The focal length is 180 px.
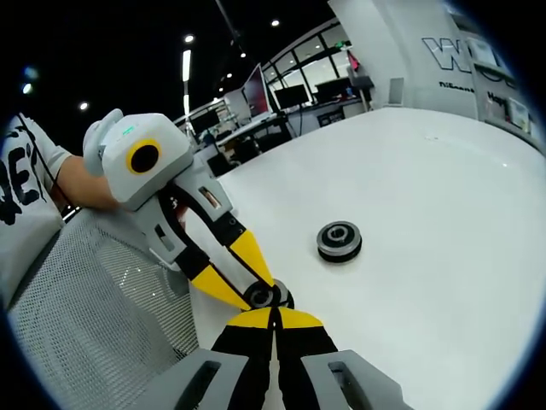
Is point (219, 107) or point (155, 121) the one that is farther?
point (219, 107)

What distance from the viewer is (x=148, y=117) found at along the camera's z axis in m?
0.088

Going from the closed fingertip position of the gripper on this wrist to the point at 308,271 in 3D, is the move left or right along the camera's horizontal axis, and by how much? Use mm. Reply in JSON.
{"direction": "right", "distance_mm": 28}

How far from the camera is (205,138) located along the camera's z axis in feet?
10.799

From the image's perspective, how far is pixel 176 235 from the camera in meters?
0.128

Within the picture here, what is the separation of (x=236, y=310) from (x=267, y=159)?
18.08 inches

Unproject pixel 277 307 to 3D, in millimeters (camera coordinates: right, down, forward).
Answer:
(2, 57, 105)

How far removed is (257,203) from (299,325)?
0.249 m

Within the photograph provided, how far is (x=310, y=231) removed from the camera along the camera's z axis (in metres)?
0.204

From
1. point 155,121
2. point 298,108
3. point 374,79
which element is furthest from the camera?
point 298,108

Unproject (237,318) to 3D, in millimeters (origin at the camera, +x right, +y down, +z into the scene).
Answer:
(-19, 52, 83)

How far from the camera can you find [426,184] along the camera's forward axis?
18.4 cm

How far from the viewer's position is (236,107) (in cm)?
397.9

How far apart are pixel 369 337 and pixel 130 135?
21.2 centimetres

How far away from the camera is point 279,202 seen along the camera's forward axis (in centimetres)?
28.4

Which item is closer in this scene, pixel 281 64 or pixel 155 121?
pixel 155 121

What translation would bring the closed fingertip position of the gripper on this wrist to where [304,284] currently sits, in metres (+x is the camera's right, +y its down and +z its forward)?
(0.022, -0.003, 0.027)

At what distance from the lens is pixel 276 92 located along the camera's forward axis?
204.0 cm

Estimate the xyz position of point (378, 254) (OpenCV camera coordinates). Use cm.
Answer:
(9.5, 3.4, 14.4)

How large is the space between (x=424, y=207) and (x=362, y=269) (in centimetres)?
11.7

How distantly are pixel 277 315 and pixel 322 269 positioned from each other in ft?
0.239

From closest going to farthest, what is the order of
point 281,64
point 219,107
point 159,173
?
point 159,173
point 281,64
point 219,107

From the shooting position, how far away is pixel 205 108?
3.938 metres

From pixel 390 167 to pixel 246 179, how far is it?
1.071 ft

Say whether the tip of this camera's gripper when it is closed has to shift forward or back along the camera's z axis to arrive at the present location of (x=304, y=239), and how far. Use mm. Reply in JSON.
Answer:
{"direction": "forward", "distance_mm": 72}

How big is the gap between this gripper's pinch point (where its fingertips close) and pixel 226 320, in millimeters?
64

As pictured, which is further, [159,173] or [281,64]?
[281,64]
